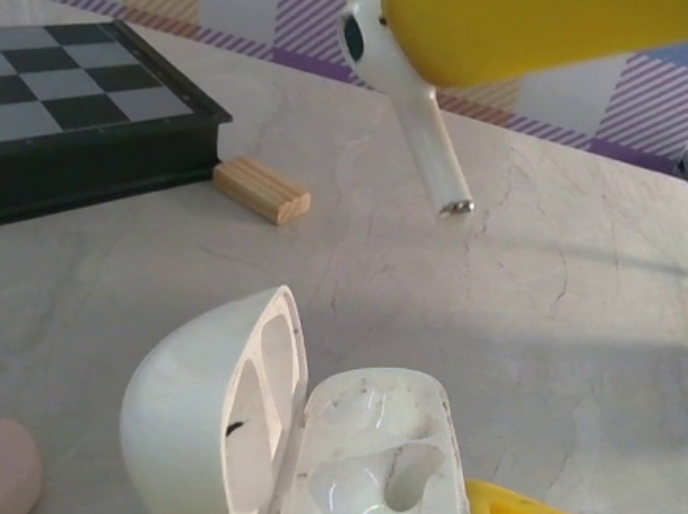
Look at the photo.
The 3D distance between the point at (263, 367) and the point at (183, 385) comes to 0.6 inches.
Looking at the point at (246, 194) and the point at (271, 143), the camera sits closer to the point at (246, 194).
Taking depth into account, the point at (249, 5) and the point at (40, 324) are 18.6 inches apart.
Comparing the point at (263, 367) with the point at (40, 324), the object at greater depth is the point at (40, 324).
Of the point at (106, 307) and the point at (249, 5), the one in front from the camera's view is the point at (106, 307).
In this image, the depth of the point at (183, 385) is roughly 2.4 inches.
